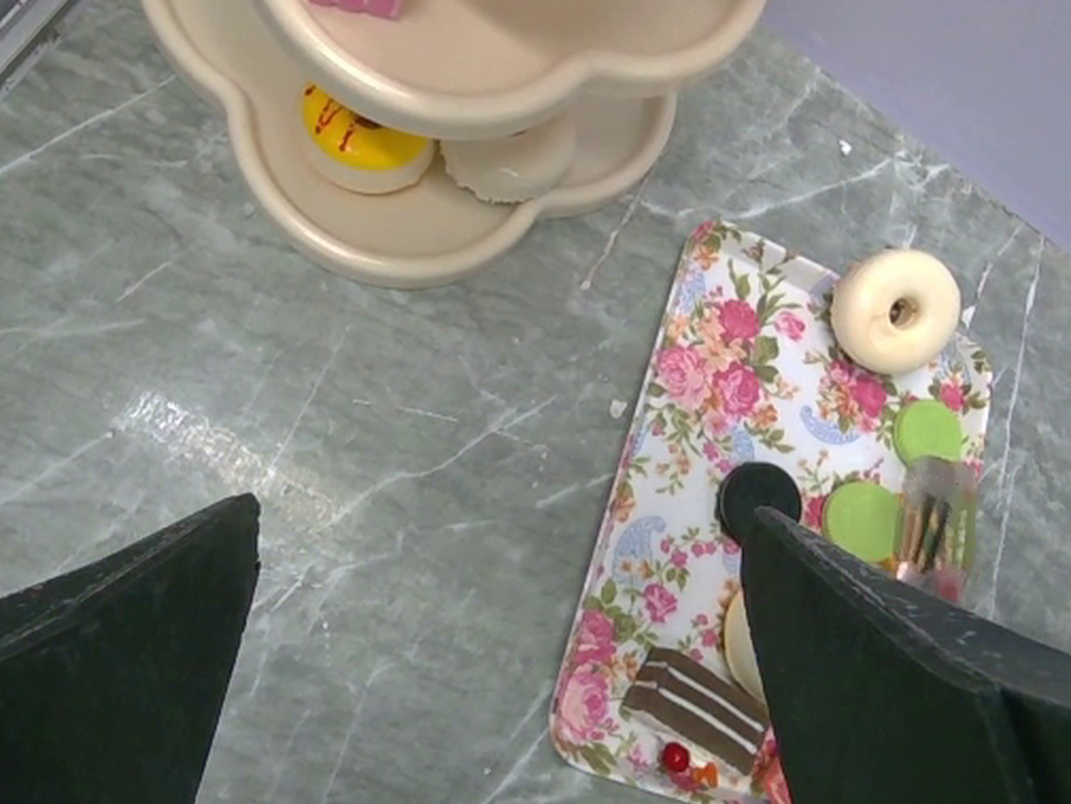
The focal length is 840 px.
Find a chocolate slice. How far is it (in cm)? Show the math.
Position in the image: (706, 709)
Edges: (684, 739), (717, 677)
Apparent span = √((717 - 684)² + (739 - 677)²) = 70 px
Actual span ≈ 3.3 cm
Depth = focal length · actual span / apparent span = 840 · 3.3 / 70 = 39.6 cm
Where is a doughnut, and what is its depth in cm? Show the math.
Position in the image: (895, 305)
Edges: (837, 341), (955, 282)
Apparent span = √((955 - 837)² + (341 - 282)²) = 132 px
Actual span ≈ 7.0 cm
Depth = focal length · actual span / apparent span = 840 · 7.0 / 132 = 44.5 cm
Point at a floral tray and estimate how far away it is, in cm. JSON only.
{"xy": [749, 375], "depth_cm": 46.4}
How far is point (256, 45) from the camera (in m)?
0.405
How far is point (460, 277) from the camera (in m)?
0.421
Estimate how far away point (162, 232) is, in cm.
38.8
